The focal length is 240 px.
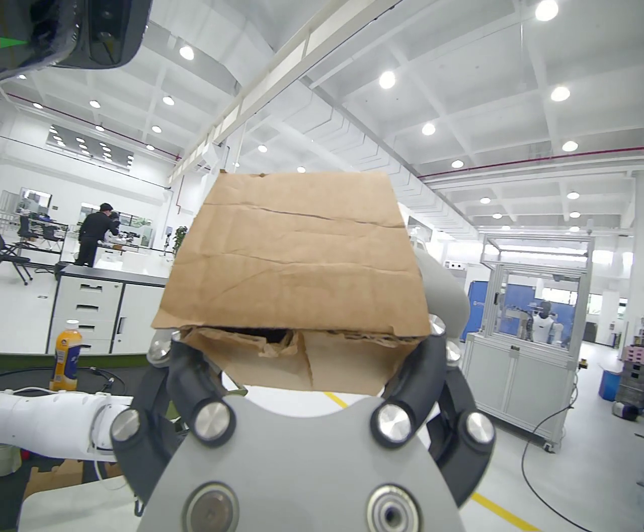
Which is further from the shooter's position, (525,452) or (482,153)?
(482,153)

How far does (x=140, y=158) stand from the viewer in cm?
631.5

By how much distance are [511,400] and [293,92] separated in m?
4.885

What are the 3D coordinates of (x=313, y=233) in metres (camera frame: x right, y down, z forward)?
(0.000, -0.008, 0.088)

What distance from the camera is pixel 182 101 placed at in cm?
467.6

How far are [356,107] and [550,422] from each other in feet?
17.091

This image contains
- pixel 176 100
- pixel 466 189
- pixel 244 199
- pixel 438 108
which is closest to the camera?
pixel 244 199

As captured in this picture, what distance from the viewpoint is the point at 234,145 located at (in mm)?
4899

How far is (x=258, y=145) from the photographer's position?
5.982 metres

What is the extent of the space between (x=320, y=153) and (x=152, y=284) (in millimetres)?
4724

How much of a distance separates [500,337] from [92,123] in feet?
28.533

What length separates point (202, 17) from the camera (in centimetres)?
275.0

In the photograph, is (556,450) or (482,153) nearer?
(556,450)

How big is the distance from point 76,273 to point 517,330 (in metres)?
4.129

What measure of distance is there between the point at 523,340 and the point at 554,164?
3.948 m

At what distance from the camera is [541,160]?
171.95 inches

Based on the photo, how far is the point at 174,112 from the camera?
5.061 meters

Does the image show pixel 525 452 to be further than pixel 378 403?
Yes

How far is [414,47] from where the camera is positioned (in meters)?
3.042

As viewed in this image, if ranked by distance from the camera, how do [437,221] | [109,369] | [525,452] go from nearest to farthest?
[109,369]
[525,452]
[437,221]

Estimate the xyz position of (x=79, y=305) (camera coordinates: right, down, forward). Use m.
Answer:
(-1.522, 0.317, 1.525)

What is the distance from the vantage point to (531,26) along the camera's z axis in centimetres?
234.7

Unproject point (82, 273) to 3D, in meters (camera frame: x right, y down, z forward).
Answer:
(-1.552, 0.109, 1.582)
